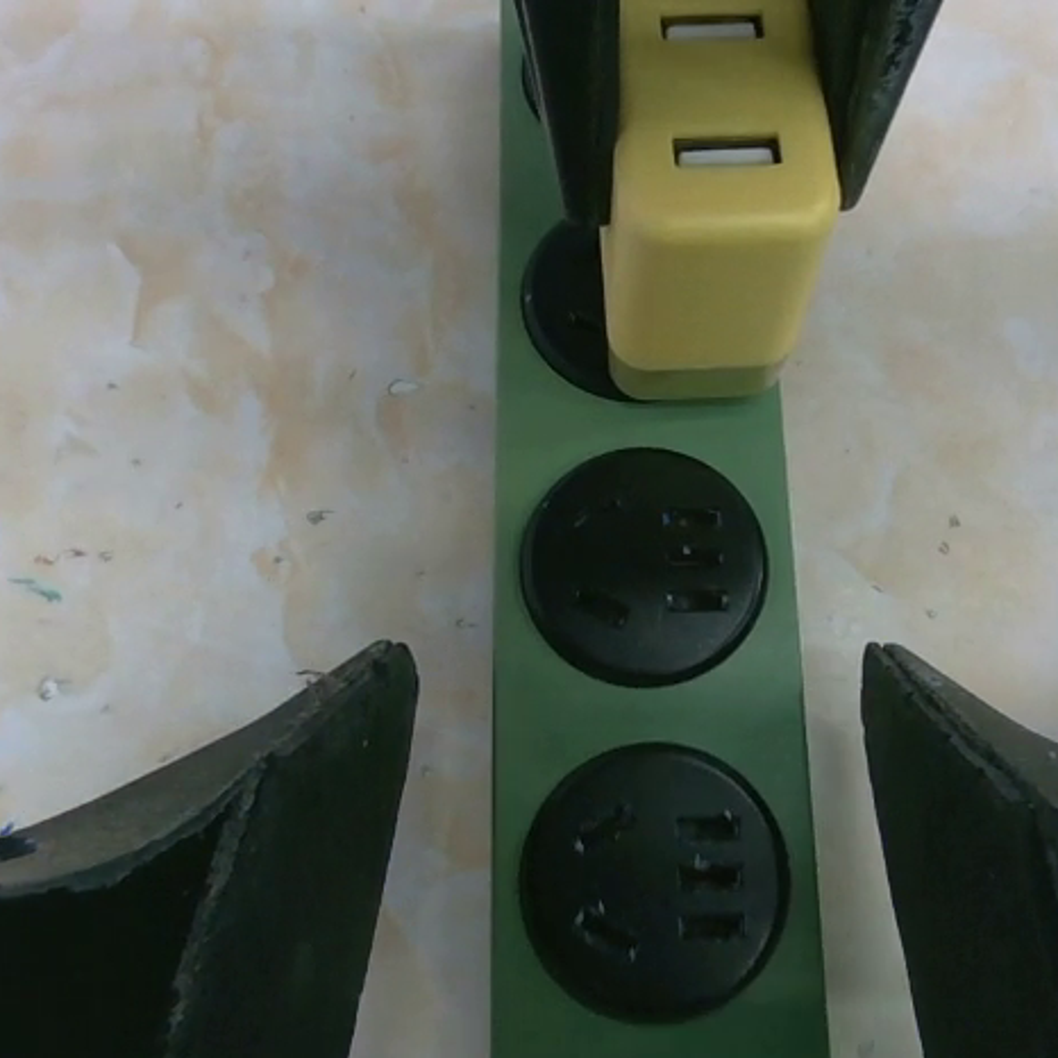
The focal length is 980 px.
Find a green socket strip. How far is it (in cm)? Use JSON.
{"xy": [657, 907], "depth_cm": 13.1}
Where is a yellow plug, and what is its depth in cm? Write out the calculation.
Location: (716, 232)
Opposite edges: (614, 199), (838, 199)
Size in pixels = 838 − 614 = 224 px
Actual size ≈ 2.6 cm
Depth = focal length × actual size / size in pixels = 980 × 2.6 / 224 = 11.4 cm
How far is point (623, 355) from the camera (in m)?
0.137
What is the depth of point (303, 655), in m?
0.177
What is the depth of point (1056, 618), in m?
0.174
